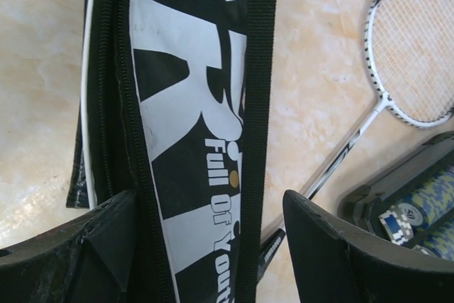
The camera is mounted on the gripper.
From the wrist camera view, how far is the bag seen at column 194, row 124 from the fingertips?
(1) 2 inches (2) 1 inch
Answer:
1
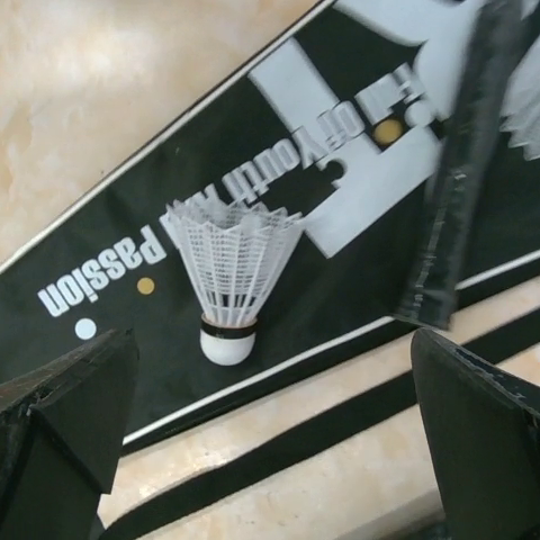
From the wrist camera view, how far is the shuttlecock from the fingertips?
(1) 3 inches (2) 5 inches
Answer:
1
